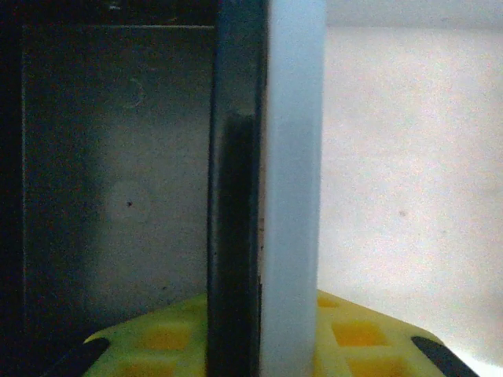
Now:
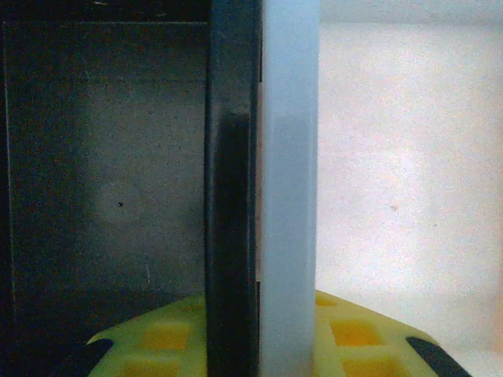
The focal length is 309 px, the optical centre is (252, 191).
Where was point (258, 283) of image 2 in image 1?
moved
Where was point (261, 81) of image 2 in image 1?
moved
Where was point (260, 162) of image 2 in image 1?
moved
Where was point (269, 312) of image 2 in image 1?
moved
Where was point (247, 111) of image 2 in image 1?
moved
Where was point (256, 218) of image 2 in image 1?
moved
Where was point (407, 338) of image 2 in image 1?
on the gripper
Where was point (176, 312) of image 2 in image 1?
on the gripper
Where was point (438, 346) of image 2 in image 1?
on the gripper
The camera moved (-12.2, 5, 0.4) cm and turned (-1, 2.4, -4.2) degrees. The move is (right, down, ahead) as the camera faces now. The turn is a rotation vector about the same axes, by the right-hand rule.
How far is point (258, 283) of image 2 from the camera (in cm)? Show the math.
In image 1: it moved, so can't triangulate
Estimated depth: about 5.8 cm
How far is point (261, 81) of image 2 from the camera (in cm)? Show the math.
In image 1: it moved, so can't triangulate
Estimated depth: about 5.6 cm
